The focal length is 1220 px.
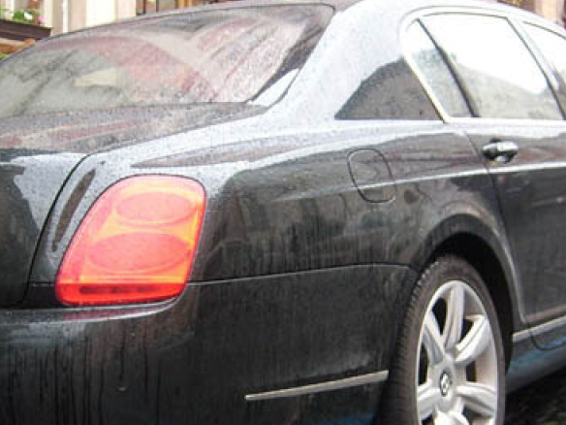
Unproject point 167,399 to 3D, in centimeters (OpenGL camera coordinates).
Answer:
(-25, -41, -265)

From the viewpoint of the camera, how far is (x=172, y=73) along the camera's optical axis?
356 centimetres

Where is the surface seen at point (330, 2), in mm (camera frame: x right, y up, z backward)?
(144, 645, -3828)

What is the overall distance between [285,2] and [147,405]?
1.71m

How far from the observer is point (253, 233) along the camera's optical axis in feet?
9.31

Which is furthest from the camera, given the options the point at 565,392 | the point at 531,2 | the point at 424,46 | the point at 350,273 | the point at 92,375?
the point at 531,2

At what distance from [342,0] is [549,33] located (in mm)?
1473

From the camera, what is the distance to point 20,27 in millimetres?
9974

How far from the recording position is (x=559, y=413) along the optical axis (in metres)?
4.82

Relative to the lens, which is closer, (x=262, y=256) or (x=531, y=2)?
(x=262, y=256)

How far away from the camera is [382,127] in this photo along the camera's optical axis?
3.47 m

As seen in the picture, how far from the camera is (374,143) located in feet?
11.0

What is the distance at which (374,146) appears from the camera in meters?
3.33

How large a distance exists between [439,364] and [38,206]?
1.32 metres

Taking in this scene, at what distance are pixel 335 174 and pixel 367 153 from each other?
0.61ft

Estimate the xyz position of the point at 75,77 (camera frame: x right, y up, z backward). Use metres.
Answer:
(-0.64, 0.41, -3.76)

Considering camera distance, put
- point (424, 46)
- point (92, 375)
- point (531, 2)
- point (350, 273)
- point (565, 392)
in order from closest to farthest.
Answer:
point (92, 375)
point (350, 273)
point (424, 46)
point (565, 392)
point (531, 2)

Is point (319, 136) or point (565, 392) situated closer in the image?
point (319, 136)

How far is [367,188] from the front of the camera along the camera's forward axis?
322 centimetres

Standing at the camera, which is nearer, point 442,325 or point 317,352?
point 317,352

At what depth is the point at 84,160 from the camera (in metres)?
2.82

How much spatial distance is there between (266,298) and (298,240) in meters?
0.19

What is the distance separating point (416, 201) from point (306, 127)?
0.40 metres
